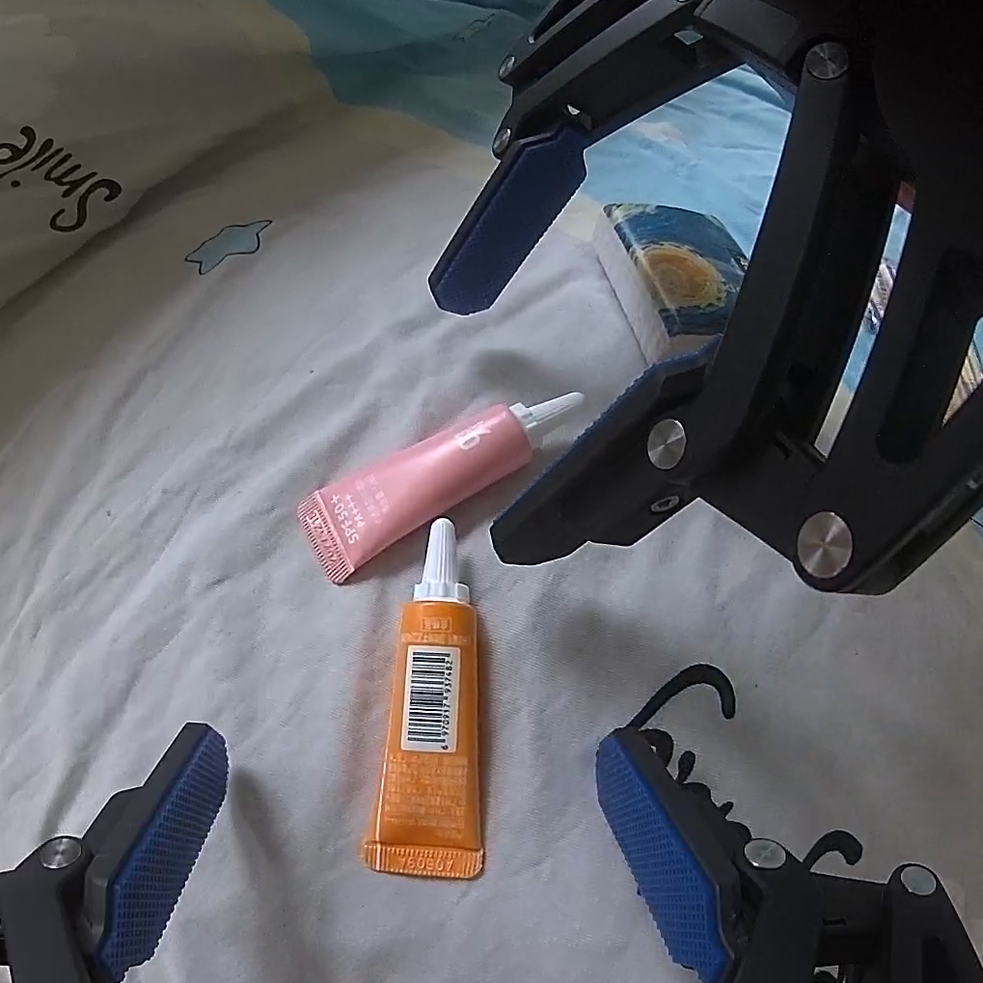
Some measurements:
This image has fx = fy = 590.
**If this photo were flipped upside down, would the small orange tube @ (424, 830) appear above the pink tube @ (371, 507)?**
yes

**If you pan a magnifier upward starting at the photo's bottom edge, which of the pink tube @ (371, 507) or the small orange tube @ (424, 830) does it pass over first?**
the small orange tube

